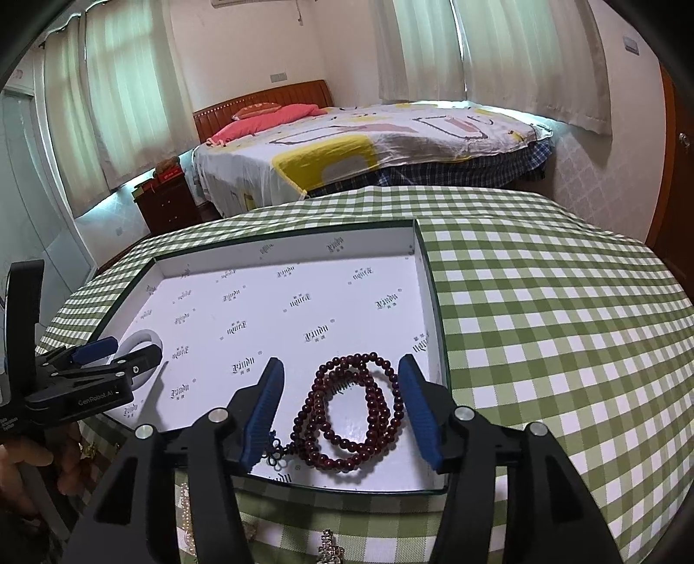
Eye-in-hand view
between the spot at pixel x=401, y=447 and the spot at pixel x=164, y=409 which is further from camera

The spot at pixel x=164, y=409 lies farther out.

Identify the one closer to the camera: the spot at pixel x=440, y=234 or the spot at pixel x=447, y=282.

The spot at pixel x=447, y=282 is nearer the lens.

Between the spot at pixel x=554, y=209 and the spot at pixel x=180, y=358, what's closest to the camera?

The spot at pixel x=180, y=358 is in front.

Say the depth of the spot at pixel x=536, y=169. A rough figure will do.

About 0.98 meters.

